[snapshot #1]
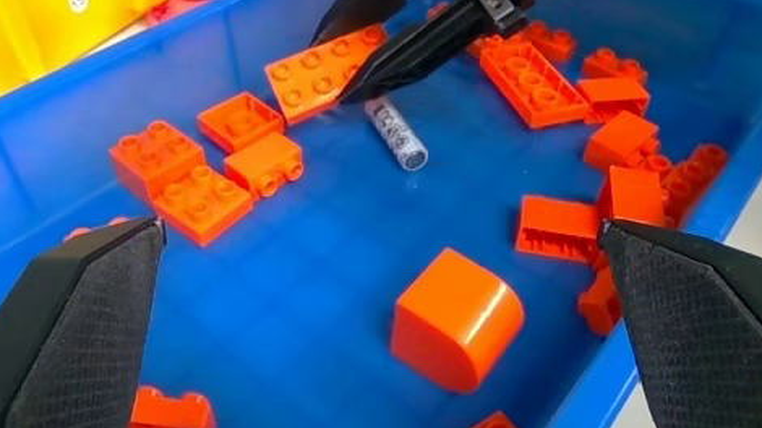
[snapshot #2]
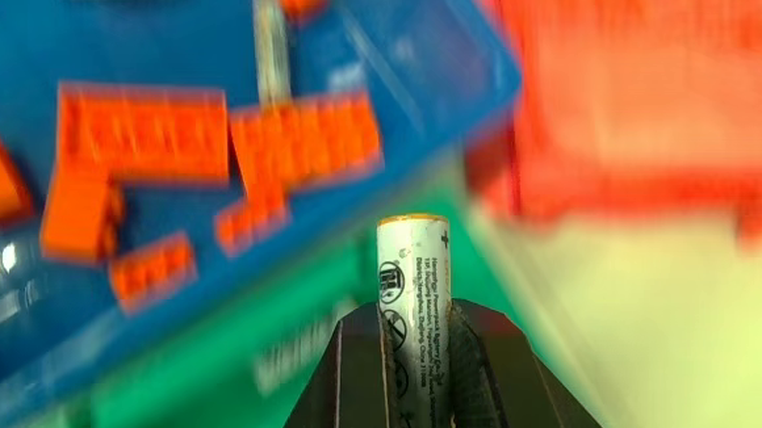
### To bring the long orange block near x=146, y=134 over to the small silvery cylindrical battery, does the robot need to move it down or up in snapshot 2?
down

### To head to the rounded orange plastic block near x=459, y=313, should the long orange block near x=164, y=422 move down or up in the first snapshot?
up

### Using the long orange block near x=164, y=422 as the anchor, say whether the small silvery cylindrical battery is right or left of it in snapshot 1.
right

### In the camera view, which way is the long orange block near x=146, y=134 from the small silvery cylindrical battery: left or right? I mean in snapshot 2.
left

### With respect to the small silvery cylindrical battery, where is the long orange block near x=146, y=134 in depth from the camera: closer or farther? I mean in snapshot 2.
farther

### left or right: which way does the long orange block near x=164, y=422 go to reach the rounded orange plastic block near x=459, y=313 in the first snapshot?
right

